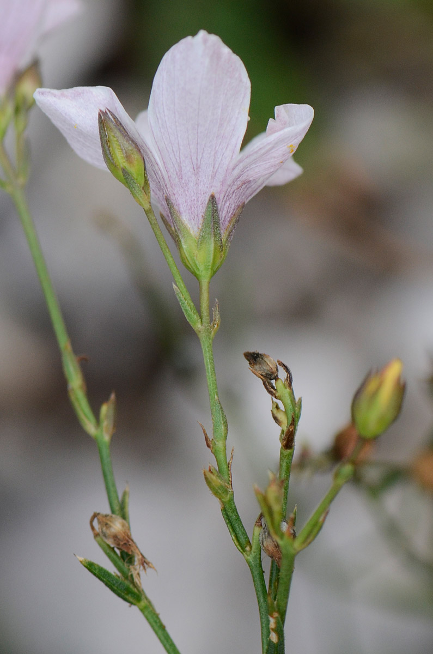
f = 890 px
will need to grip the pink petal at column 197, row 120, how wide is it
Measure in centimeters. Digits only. 0.7
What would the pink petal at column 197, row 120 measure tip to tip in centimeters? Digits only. 1.5
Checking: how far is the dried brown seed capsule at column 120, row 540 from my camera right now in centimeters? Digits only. 7.1
